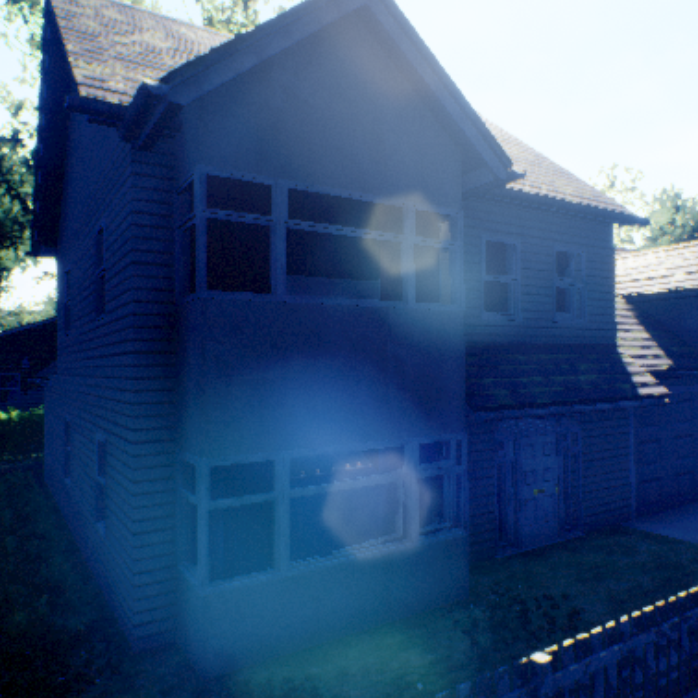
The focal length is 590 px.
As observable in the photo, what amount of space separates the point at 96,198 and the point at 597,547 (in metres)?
11.3

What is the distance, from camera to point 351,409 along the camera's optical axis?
816 centimetres

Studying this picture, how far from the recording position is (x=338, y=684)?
22.3 feet

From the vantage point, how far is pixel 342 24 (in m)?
8.28

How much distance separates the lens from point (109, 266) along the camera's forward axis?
370 inches

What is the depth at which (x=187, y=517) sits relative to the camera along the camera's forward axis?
26.8 feet

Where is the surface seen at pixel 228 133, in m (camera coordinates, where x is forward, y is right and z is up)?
(7.41, -1.46, 2.65)

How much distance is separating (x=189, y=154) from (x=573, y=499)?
10.1m

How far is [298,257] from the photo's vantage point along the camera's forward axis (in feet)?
55.2

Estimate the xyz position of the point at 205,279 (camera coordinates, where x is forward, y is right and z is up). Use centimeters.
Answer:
(727, -169, 83)

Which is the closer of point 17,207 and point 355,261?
point 355,261

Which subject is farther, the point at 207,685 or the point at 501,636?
the point at 501,636

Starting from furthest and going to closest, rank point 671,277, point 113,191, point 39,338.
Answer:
point 39,338 → point 671,277 → point 113,191

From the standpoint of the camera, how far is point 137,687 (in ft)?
22.8

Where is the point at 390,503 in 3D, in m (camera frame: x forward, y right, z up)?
(8.96, 0.66, -2.34)

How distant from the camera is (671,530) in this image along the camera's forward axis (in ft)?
39.8

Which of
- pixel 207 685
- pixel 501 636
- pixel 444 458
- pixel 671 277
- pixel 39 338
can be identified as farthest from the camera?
pixel 39 338

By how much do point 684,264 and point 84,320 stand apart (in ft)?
49.4

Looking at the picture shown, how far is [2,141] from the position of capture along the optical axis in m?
31.2

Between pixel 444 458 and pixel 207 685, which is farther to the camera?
pixel 444 458

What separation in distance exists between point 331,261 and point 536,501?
30.1 ft

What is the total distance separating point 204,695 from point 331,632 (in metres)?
1.85

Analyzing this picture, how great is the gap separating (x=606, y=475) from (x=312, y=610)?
7883 millimetres
